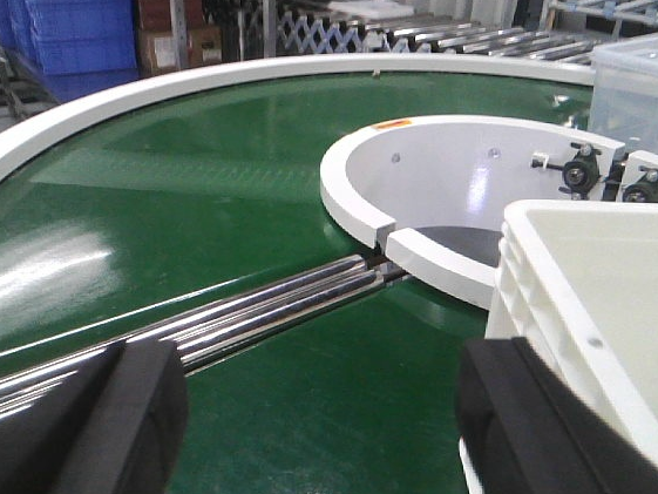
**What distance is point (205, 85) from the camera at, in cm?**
About 142.1 cm.

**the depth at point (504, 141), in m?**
Maybe 1.144 m.

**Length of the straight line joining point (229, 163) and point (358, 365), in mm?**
That's roughly 555 mm.

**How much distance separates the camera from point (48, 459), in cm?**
8.3 cm from the camera.

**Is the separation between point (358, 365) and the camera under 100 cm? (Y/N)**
Y

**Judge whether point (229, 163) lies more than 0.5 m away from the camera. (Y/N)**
Y

